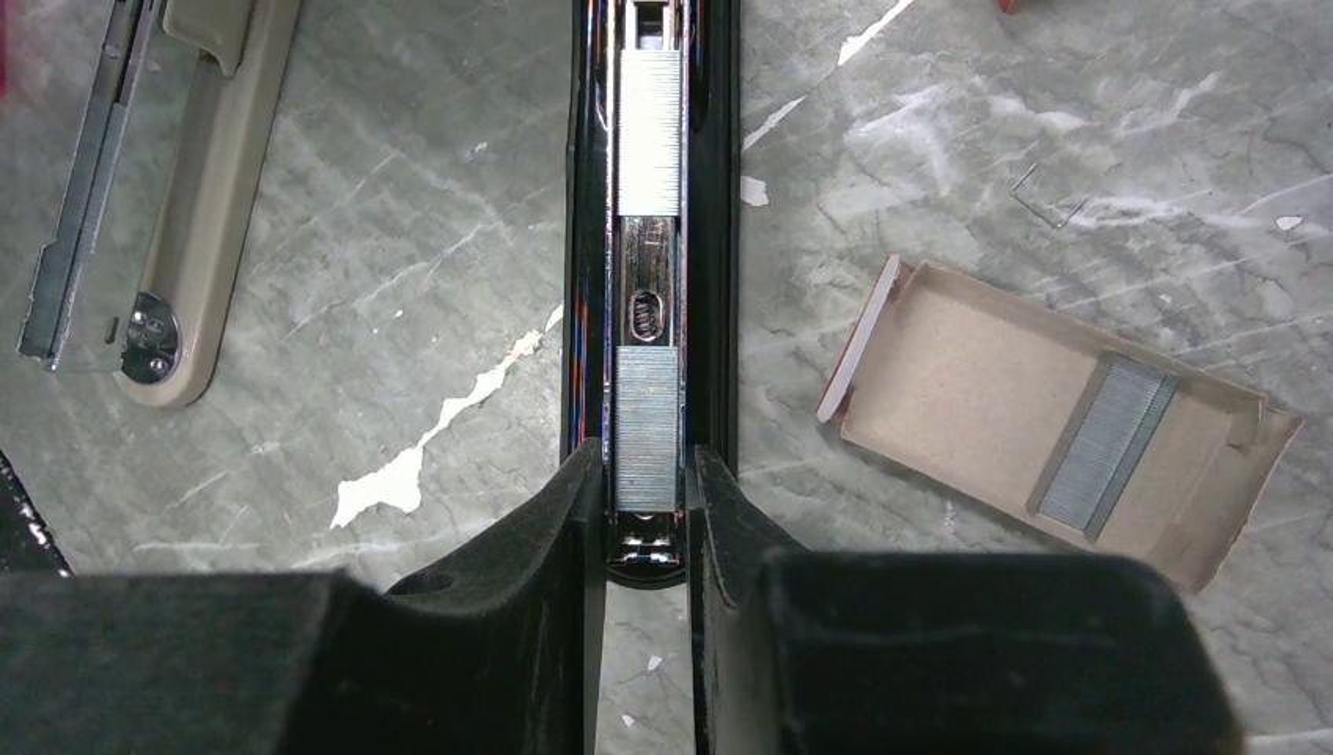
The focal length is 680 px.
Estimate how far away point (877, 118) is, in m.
0.150
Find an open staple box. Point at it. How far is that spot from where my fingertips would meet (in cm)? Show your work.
Where the fingertips would meet: pixel (652, 460), depth ≈ 14.9 cm
Open staple box: pixel (1006, 401), depth ≈ 14.5 cm
Ahead = object depth − fingertip depth = 14.5 − 14.9 = -0.4 cm
Right of the fingertips ≈ 7.6 cm
Down from the fingertips ≈ -1.3 cm
Total distance = √(ahead² + right² + down²) = √((-0.4)² + 7.6² + (-1.3)²) = 7.7 cm
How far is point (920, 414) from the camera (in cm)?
15.0
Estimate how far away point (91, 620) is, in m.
0.032
